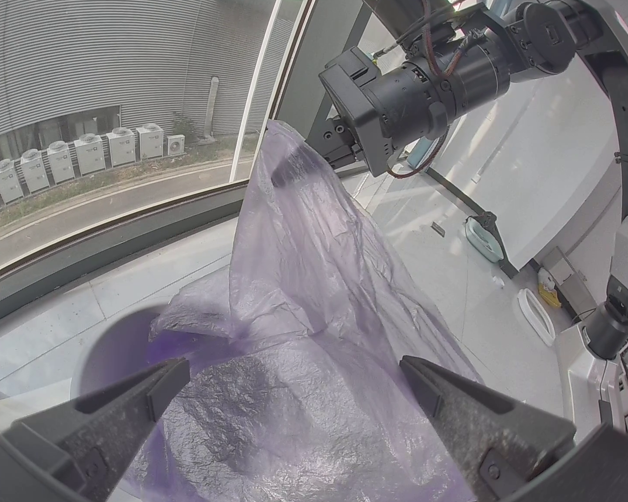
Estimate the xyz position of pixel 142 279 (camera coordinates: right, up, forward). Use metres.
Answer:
(-0.410, -0.070, 0.449)

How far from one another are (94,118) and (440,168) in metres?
3.10

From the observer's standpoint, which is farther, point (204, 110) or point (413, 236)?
point (413, 236)

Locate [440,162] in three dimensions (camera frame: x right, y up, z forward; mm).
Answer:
(1563, 1069, 2518)

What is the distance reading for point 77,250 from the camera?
0.35 m

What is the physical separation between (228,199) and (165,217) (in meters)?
0.22

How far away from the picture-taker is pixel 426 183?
7.268 ft

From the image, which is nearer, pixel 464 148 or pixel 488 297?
pixel 488 297

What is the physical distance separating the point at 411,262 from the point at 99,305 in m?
1.09

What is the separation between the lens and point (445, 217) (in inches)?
66.55

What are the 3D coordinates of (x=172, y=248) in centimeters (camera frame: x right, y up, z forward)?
(-38.2, 0.7, 54.3)

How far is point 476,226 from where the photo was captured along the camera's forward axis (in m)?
1.78

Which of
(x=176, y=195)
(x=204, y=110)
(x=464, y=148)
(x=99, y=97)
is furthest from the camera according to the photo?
(x=464, y=148)

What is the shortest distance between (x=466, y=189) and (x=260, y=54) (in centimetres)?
280.5

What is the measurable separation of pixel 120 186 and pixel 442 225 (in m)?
1.76

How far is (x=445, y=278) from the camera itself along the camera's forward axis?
102.5 centimetres

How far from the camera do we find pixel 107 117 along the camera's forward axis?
0.961 ft

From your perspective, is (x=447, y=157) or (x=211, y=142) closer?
(x=211, y=142)

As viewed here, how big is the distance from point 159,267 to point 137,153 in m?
0.29

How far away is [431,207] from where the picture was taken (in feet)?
5.52

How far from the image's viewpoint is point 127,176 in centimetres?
41.2

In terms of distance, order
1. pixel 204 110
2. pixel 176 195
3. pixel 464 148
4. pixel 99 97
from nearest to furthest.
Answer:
1. pixel 99 97
2. pixel 204 110
3. pixel 176 195
4. pixel 464 148

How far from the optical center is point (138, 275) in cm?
45.0
